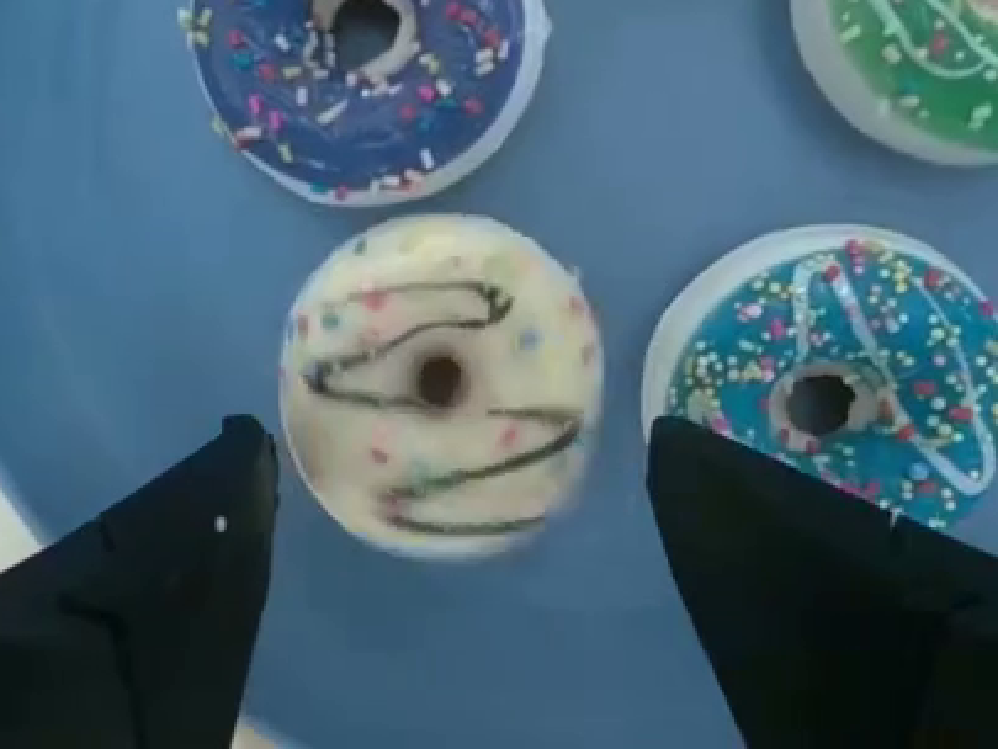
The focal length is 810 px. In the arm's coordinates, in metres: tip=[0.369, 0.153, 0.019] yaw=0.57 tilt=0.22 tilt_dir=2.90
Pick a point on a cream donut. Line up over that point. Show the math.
Cream donut: at (437, 378)
Spot straight below the gripper: (466, 436)
Offset right in the picture ≈ -0.005 m
Offset up in the picture ≈ 0.008 m
Picture right, in the arm's axes = (cos(yaw), sin(yaw)) = (cos(0.57), sin(0.57)) = (0.842, 0.540)
Picture up, in the arm's axes = (-sin(yaw), cos(yaw)) = (-0.540, 0.842)
Move = offset right × picture right + offset up × picture up = -0.005 × (0.842, 0.540) + 0.008 × (-0.540, 0.842) = (-0.009, 0.004) m
New position = tip + move = (0.369, 0.153) + (-0.009, 0.004) = (0.360, 0.157) m
Length of the move = √((-0.009)² + 0.004²) = 0.010 m
Lined up already (within 0.02 m)? 0.010 < 0.02, so yes
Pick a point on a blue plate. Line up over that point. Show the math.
Blue plate: at (43, 232)
Spot straight below the gripper: (466, 436)
Offset right in the picture ≈ -0.063 m
Offset up in the picture ≈ 0.027 m
Picture right, in the arm's axes = (cos(yaw), sin(yaw)) = (cos(0.57), sin(0.57)) = (0.842, 0.540)
Picture up, in the arm's axes = (-sin(yaw), cos(yaw)) = (-0.540, 0.842)
Move = offset right × picture right + offset up × picture up = -0.063 × (0.842, 0.540) + 0.027 × (-0.540, 0.842) = (-0.068, -0.011) m
New position = tip + move = (0.369, 0.153) + (-0.068, -0.011) = (0.301, 0.142) m
Length of the move = √((-0.068)² + (-0.011)²) = 0.069 m
Lined up already (within 0.02 m)? 0.069 ≥ 0.02, so no
